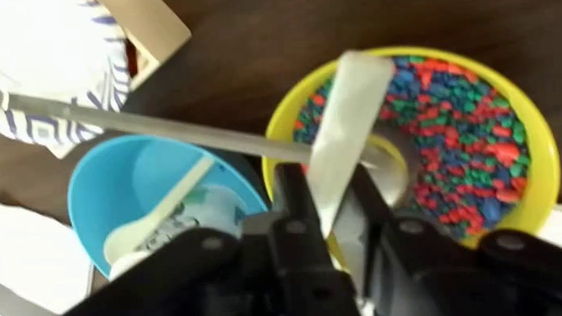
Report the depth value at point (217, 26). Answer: I'd say 42.9 centimetres.
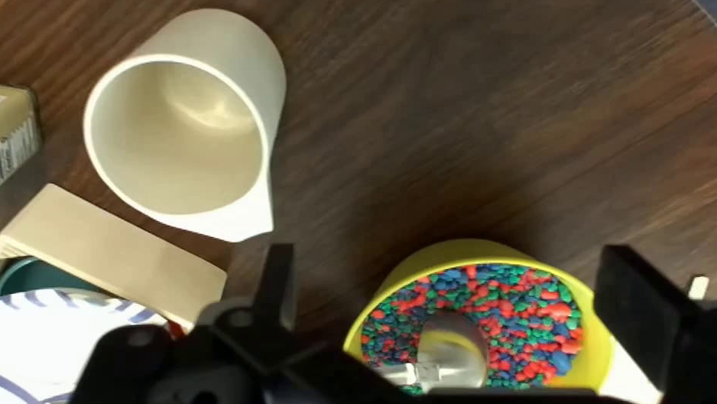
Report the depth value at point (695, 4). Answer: I'd say 31.9 centimetres.
